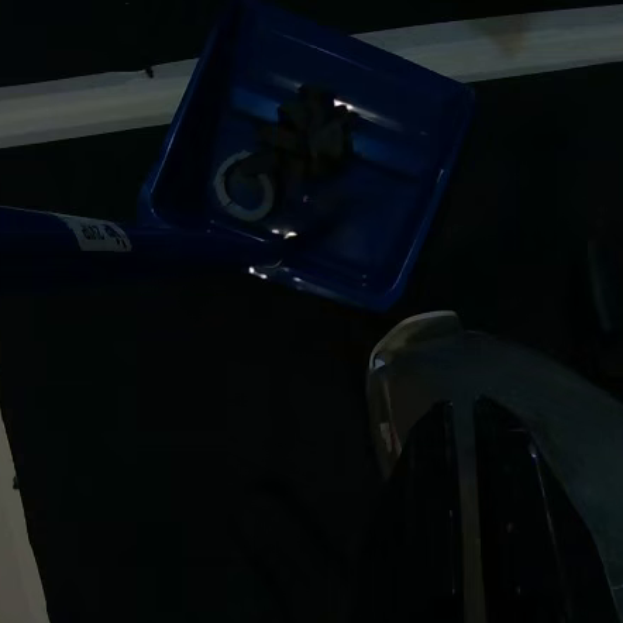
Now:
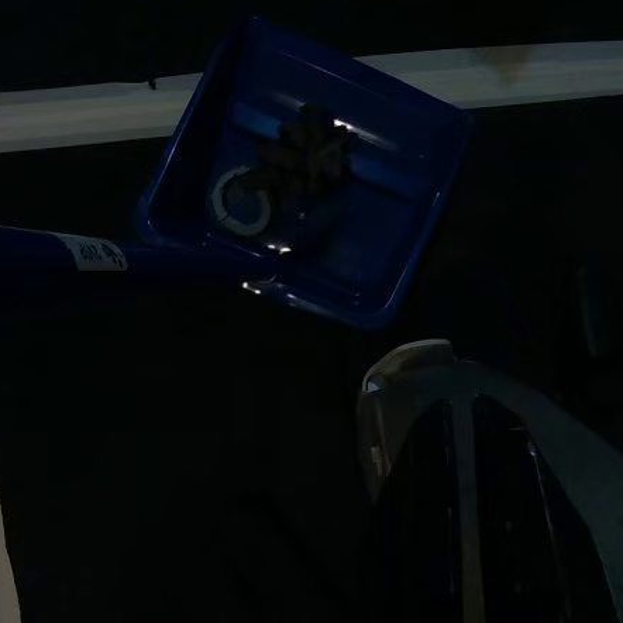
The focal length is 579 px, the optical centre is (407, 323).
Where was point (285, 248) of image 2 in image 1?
[290, 233]
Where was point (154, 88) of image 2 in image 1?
[151, 75]
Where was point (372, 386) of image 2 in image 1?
[379, 363]
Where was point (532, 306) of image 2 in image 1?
[542, 282]
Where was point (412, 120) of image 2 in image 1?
[413, 97]
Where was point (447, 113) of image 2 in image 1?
[448, 87]
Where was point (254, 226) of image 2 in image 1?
[257, 211]
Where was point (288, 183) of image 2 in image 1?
[290, 166]
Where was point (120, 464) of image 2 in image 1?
[136, 455]
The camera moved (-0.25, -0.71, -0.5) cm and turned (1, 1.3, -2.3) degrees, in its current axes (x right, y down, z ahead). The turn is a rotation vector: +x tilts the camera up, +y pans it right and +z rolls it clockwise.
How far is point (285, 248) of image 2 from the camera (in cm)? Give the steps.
Match in image 1: (290, 233)
Lens distortion: small
Without the rotation = (290, 233) rotated by (-1, -1.3, 2.3) degrees = (280, 238)
Disparity in y = 238 − 248 = -10 px
Pixels from centre = 238 − 323 = -85 px
Depth = (focal length × move down − pixels from centre × move ahead) ÷ disparity = (579 × (-0.71) − (-85) × (-0.5)) ÷ (-10) = (-411.09 − 42.5) ÷ (-10) = -453.59 ÷ (-10) = 45.4 cm
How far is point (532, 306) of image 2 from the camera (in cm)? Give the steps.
Match in image 1: (542, 282)
Lens distortion: small
Without the rotation = (542, 282) rotated by (-1, -1.3, 2.3) degrees = (529, 297)
Disparity in y = 297 − 306 = -9 px, too small to triangulate
Depth by eye ≈ 48.4 cm
